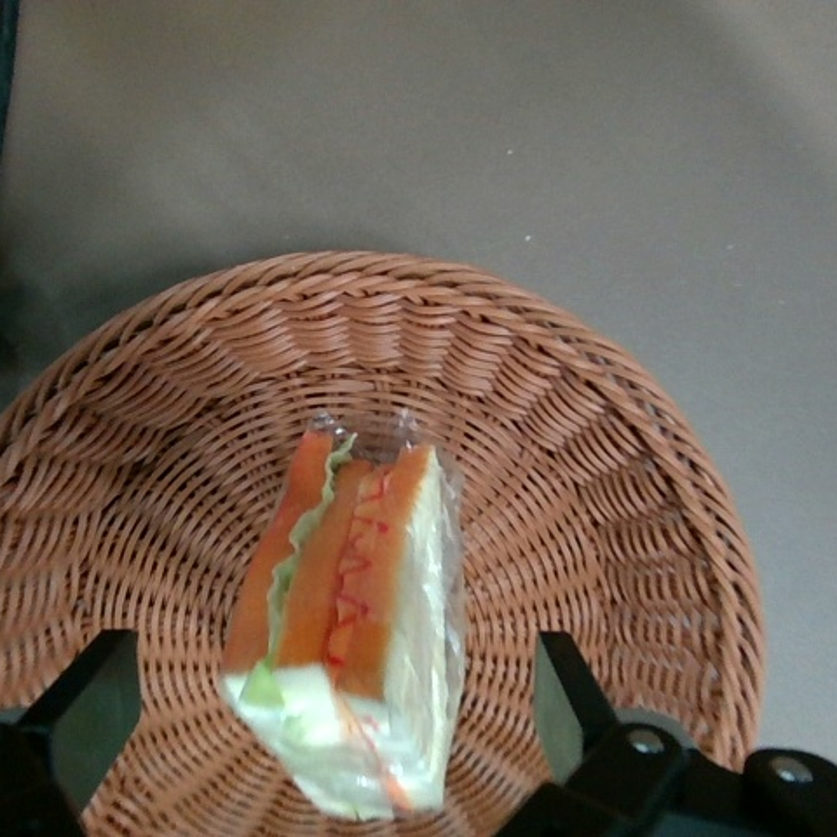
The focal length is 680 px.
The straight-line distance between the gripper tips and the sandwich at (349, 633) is 0.2 inches.
